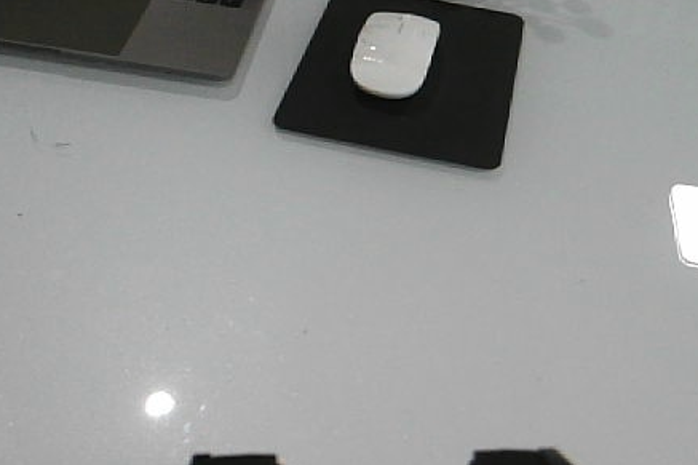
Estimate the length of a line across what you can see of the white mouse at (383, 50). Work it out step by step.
Actual span ≈ 5.8 cm
Endpoints: (356, 42), (429, 65)
Span in pixels = √((429 − 356)² + (65 − 42)²) = 77 px
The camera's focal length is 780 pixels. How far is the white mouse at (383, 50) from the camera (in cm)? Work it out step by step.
Depth = focal length × actual span ÷ span in pixels = 780 × 5.8 ÷ 77 = 58.8 cm
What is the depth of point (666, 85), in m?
0.629
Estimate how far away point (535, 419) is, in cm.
41.7
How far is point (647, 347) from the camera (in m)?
0.454
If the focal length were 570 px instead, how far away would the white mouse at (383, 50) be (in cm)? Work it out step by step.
Depth = focal length × actual span ÷ span in pixels = 570 × 5.8 ÷ 77 = 42.9 cm
